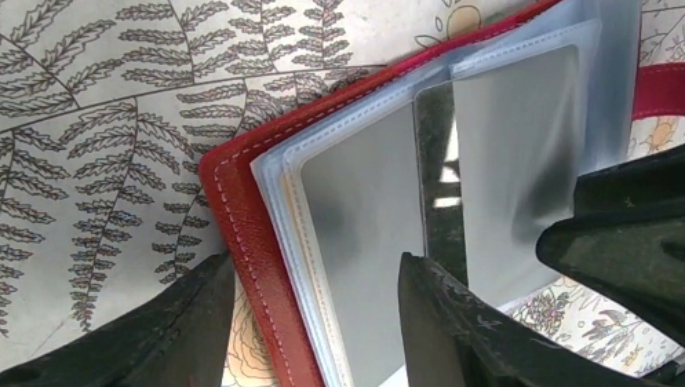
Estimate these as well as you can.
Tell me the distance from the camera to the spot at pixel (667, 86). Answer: 8.2in.
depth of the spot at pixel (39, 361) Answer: 3.1in.
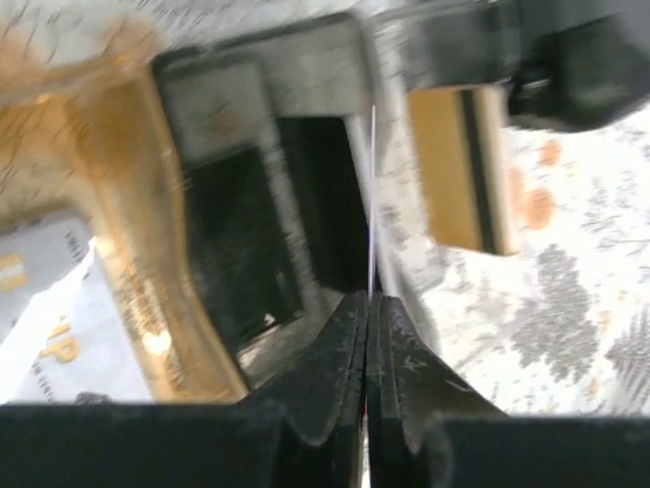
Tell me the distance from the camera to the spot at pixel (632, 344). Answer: 19.6in.
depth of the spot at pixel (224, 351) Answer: 10.4in.
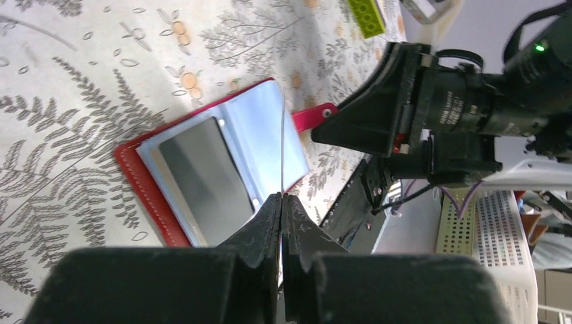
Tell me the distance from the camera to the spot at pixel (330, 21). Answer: 14.8in.
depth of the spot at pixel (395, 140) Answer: 10.9in.
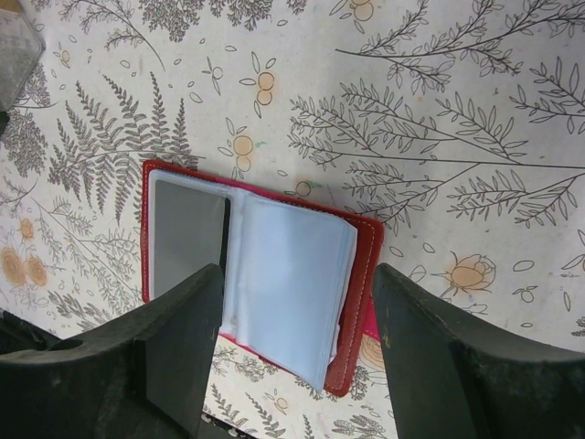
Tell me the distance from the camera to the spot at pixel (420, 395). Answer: 3.5in.
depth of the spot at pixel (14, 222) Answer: 14.0in.
